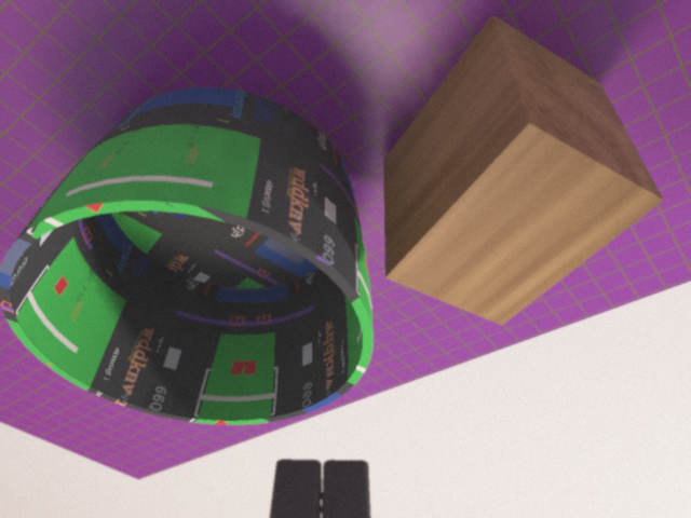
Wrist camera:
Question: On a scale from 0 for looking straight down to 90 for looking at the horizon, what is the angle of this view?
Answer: approximately 46 deg

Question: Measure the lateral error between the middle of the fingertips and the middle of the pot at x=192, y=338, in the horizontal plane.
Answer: approximately 5 cm

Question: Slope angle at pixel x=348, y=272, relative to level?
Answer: approximately 88 deg

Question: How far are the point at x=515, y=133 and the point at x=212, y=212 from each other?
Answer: approximately 7 cm

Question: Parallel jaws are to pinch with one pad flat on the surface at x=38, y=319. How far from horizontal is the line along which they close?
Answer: approximately 2 deg

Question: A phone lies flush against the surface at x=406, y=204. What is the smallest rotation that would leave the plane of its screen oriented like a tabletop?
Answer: approximately 90 deg

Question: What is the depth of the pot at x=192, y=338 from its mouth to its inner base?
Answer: approximately 6 cm

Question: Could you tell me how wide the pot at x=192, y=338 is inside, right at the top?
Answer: approximately 11 cm

